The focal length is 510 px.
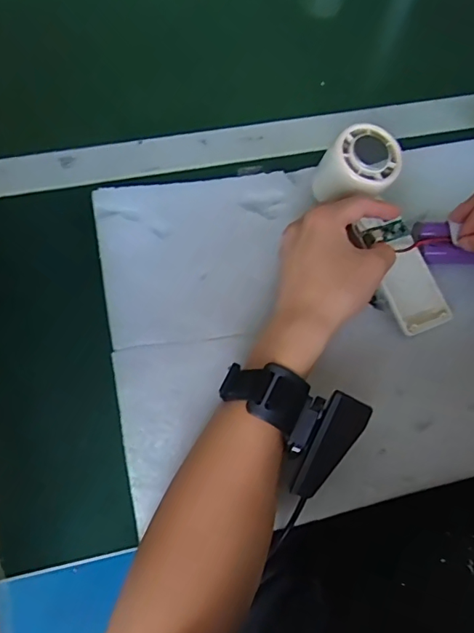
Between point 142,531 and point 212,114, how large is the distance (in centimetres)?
78.7

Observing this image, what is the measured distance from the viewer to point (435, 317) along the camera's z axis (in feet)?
1.306

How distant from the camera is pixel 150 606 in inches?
10.57

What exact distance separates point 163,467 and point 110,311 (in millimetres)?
123

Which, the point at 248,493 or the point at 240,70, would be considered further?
the point at 240,70

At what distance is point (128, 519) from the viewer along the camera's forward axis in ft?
1.087

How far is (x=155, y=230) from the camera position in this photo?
41.0 centimetres

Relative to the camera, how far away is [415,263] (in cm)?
40.2

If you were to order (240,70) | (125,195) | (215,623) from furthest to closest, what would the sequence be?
(240,70) → (125,195) → (215,623)

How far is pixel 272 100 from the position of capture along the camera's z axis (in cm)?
82.1

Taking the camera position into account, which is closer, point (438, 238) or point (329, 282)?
point (329, 282)

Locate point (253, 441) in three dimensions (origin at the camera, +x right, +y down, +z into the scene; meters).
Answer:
(0.009, 0.073, 0.294)

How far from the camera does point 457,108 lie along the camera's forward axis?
0.515 metres

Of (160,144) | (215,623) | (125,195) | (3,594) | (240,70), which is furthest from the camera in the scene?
(240,70)

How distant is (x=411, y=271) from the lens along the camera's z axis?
1.310 ft

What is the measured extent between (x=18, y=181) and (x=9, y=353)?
0.537 ft

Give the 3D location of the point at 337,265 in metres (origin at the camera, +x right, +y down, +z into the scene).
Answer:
(0.065, -0.033, 0.334)

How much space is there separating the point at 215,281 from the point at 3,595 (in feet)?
0.852

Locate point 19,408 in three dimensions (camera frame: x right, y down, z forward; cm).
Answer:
(-15.3, 6.5, 35.0)

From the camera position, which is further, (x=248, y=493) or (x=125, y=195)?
(x=125, y=195)

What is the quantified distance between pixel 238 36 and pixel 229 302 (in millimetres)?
504

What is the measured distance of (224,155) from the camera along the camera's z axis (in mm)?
462
